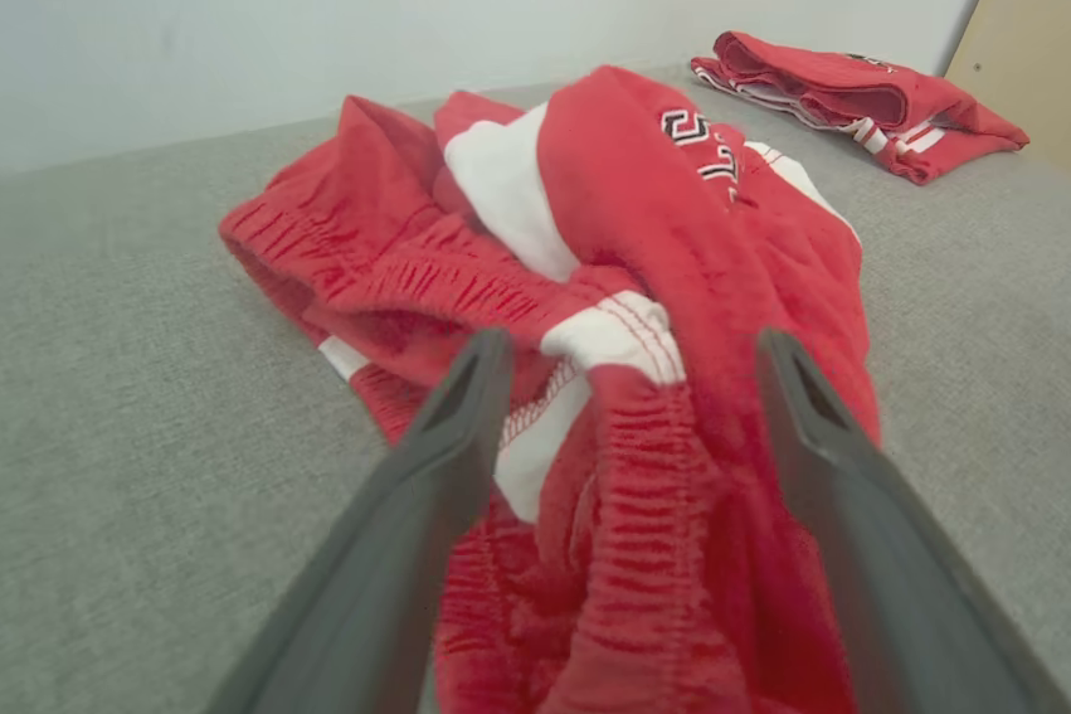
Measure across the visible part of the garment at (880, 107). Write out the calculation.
True size ≈ 19.6 cm
Edges: (722, 33), (982, 155)
Size in pixels = √((982 - 722)² + (155 - 33)²) = 287 px
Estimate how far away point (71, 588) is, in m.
0.13
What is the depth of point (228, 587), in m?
0.13
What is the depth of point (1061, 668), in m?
0.16
